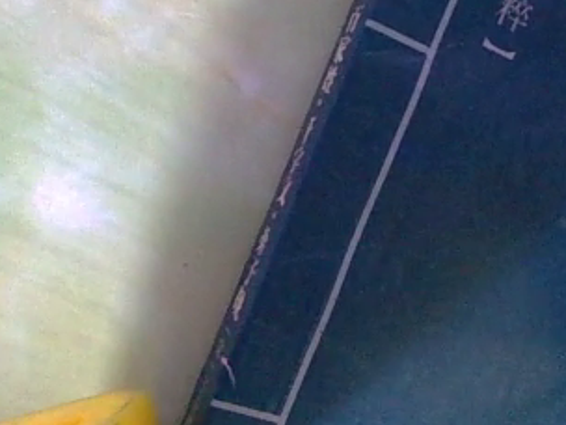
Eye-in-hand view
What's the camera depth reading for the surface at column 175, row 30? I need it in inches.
The surface at column 175, row 30 has a depth from the camera of 3.7 inches.
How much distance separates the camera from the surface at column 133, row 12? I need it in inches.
The estimated depth of the surface at column 133, row 12 from the camera is 3.6 inches.
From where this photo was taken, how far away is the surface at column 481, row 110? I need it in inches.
From the lens, the surface at column 481, row 110 is about 3.7 inches away.
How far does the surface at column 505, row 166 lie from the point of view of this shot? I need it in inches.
From the lens, the surface at column 505, row 166 is about 3.7 inches away.
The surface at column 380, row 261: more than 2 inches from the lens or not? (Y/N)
Y.
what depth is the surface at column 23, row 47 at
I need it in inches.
The picture puts the surface at column 23, row 47 at a depth of 3.6 inches.
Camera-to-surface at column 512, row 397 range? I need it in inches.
Seen from the camera, the surface at column 512, row 397 lies at a depth of 4.0 inches.
